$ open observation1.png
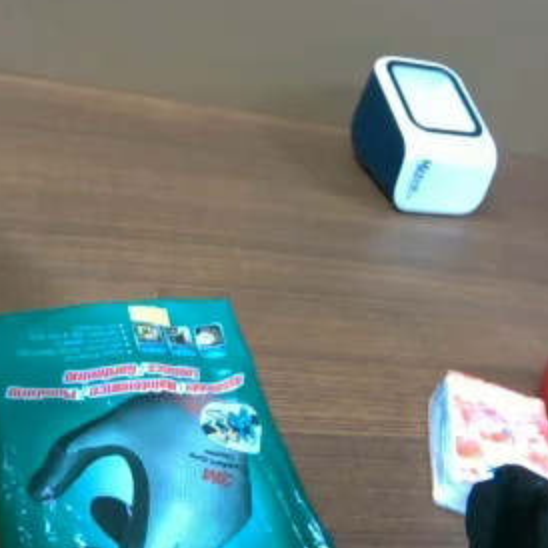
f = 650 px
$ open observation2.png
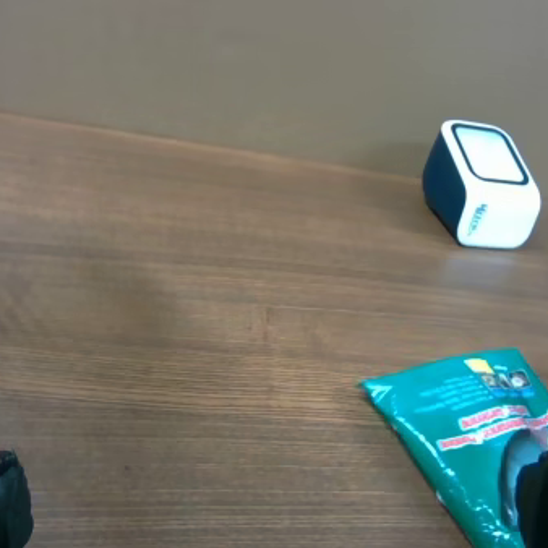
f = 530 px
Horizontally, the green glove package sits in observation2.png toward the right.
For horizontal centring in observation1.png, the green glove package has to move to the right.
